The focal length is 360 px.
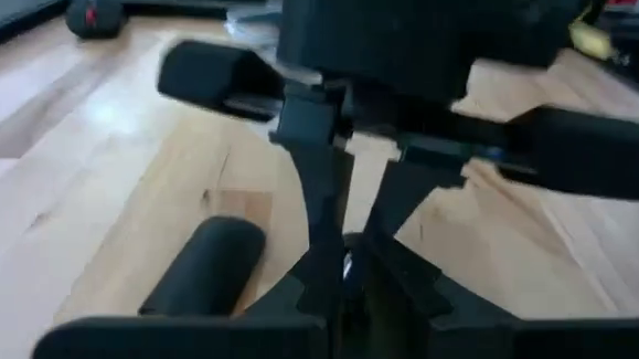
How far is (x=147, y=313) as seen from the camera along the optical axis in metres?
0.163

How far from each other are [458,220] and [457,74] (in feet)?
0.505

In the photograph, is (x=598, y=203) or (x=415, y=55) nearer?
(x=415, y=55)

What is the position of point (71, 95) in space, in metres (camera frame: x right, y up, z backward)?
(-0.226, 0.076, -0.323)

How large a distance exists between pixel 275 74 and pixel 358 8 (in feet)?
0.272

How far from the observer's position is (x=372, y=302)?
0.300 feet

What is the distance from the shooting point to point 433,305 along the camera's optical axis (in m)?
0.061

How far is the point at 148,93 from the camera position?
332 millimetres

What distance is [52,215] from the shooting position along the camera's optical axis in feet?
0.698

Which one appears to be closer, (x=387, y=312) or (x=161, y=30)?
(x=387, y=312)

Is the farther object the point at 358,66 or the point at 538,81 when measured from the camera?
the point at 538,81

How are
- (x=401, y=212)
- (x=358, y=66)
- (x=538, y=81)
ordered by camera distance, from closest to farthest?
(x=358, y=66), (x=401, y=212), (x=538, y=81)

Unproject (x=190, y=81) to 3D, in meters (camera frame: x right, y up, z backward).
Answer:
(-0.055, 0.042, -0.152)

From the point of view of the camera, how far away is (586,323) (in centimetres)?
3.5

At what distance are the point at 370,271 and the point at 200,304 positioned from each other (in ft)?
0.345

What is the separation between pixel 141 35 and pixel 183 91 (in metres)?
0.357

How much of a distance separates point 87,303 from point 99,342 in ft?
0.553

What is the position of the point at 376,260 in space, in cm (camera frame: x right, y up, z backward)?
(1.3, -1.9, -8.4)

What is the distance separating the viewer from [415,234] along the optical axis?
0.216 metres

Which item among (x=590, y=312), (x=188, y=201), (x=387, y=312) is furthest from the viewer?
(x=188, y=201)

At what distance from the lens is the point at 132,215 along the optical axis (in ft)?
0.708

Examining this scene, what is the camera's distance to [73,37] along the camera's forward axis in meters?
0.425

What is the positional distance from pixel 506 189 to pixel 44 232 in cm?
29.6
